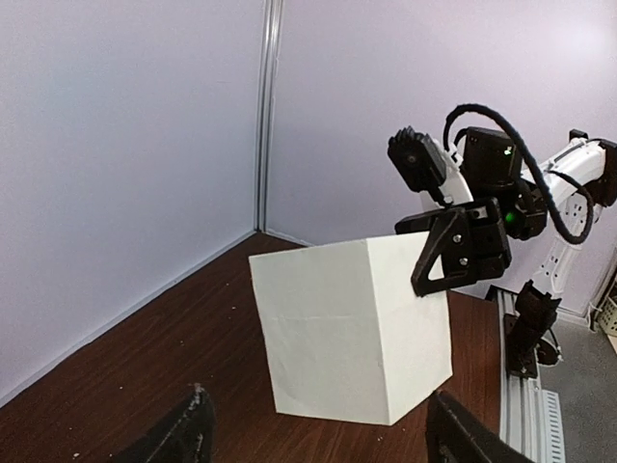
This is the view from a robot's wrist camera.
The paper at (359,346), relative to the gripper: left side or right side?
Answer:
It's right for the paper at (359,346).
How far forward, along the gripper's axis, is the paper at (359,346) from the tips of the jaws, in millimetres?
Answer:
Approx. 92 mm.
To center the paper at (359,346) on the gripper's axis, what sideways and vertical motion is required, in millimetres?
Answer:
You'd move 25 mm right and 57 mm down.
